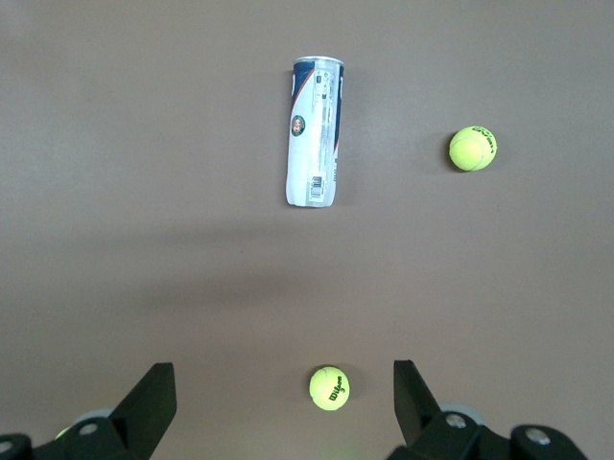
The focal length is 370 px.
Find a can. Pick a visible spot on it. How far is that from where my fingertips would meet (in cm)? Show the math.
Where the fingertips would meet: pixel (284, 366), depth ≈ 16.4 cm
Can: pixel (318, 74), depth ≈ 50.9 cm
Ahead = object depth − fingertip depth = 50.9 − 16.4 = 34.5 cm
Right of the fingertips ≈ 2.4 cm
Down from the fingertips ≈ -27.6 cm
Total distance = √(ahead² + right² + down²) = √(34.5² + 2.4² + (-27.6)²) = 44.2 cm
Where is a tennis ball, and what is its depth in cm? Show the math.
Location: (474, 143)
Edge pixels: (450, 148), (496, 148)
Size in pixels = 496 − 450 = 46 px
Physical size ≈ 6.5 cm
Distance from the camera = focal length × physical size / size in pixels = 370 × 6.5 / 46 = 52.3 cm
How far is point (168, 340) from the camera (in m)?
0.66
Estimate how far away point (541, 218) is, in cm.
61.5
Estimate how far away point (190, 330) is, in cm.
65.2
